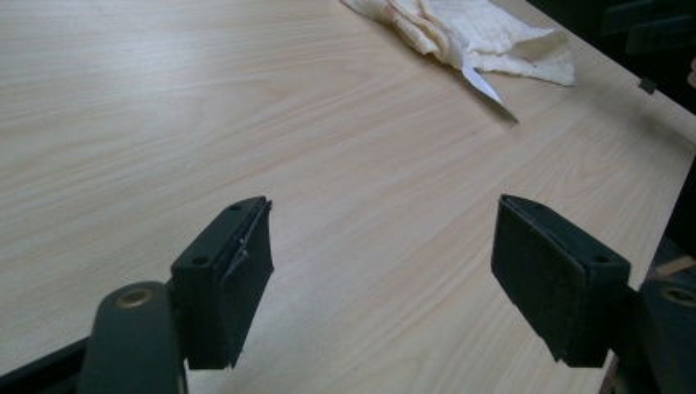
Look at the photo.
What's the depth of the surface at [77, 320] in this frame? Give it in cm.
12.9 cm.

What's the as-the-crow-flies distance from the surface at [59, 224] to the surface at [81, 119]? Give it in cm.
6.2 cm.

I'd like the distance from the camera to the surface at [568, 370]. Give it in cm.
18.1 cm.

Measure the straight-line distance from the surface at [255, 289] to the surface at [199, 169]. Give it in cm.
11.4 cm.

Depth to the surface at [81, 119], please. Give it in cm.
17.8 cm.

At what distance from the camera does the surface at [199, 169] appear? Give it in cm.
18.2 cm.

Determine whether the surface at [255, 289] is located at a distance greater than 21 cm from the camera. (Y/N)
N.

